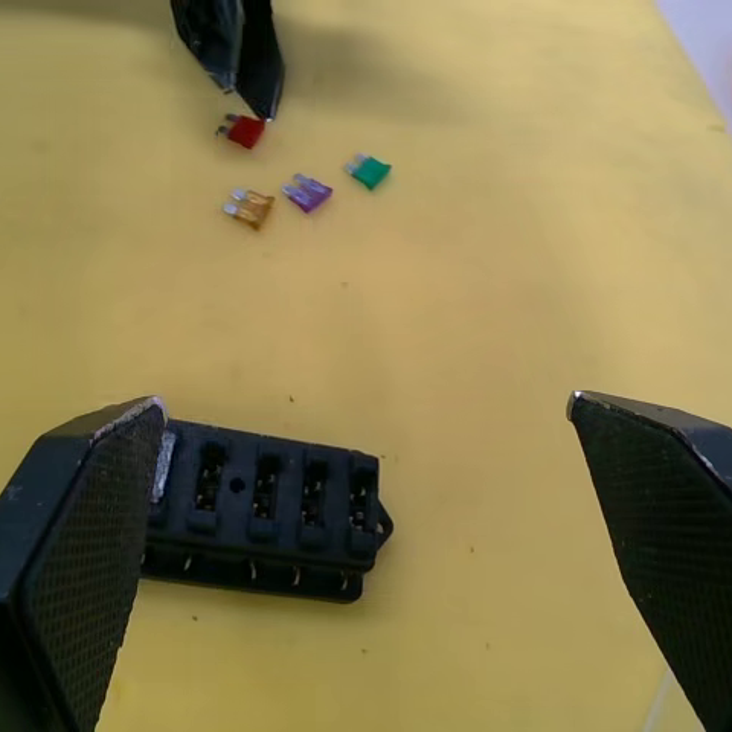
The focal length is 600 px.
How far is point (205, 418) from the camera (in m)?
0.216
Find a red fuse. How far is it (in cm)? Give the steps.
Position in the image: (243, 130)
Edges: (226, 121), (259, 137)
Apparent size = √((259 - 226)² + (137 - 121)²) = 37 px
Real size ≈ 1.8 cm
Distance = focal length · real size / apparent size = 600 · 1.8 / 37 = 29.2 cm
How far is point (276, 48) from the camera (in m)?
0.280
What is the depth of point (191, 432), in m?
0.187
